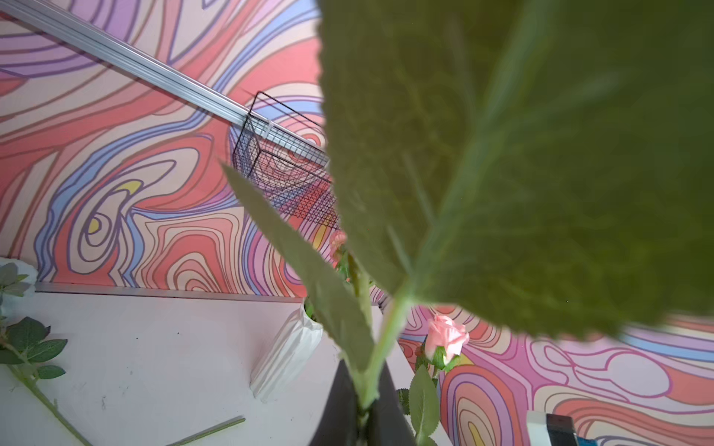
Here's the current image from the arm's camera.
Q: Camera distance of the point at (594, 415)?
A: 0.582 m.
Q: What is the true 3D distance from the point at (198, 356) to the point at (578, 402)?
A: 0.894 m.
Q: Give me the depth of the point at (425, 413).
A: 0.288 m.
